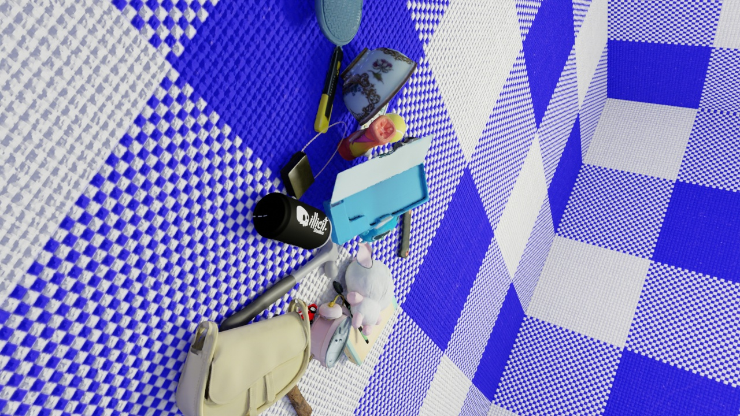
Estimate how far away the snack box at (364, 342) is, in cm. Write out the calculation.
Edges: (394, 298), (352, 362)
Actual size ≈ 19.0 cm
Size in pixels = sqrt((394 - 352)^2 + (362 - 298)^2) = 77 px
Focal length ≈ 530 px
Distance = focal length * actual size / size in pixels = 530 * 19.0 / 77 = 130.8 cm
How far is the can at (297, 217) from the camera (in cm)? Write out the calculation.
Edges: (253, 210), (331, 231)
Actual size ≈ 14.3 cm
Size in pixels = sqrt((331 - 253)^2 + (231 - 210)^2) = 81 px
Distance = focal length * actual size / size in pixels = 530 * 14.3 / 81 = 93.6 cm
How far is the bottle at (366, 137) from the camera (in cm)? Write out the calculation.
Edges: (340, 155), (393, 123)
Actual size ≈ 12.0 cm
Size in pixels = sqrt((393 - 340)^2 + (155 - 123)^2) = 62 px
Distance = focal length * actual size / size in pixels = 530 * 12.0 / 62 = 102.6 cm
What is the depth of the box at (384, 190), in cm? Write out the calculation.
Edges: (432, 135), (334, 242)
Actual size ≈ 28.6 cm
Size in pixels = sqrt((432 - 334)^2 + (242 - 135)^2) = 145 px
Distance = focal length * actual size / size in pixels = 530 * 28.6 / 145 = 104.5 cm
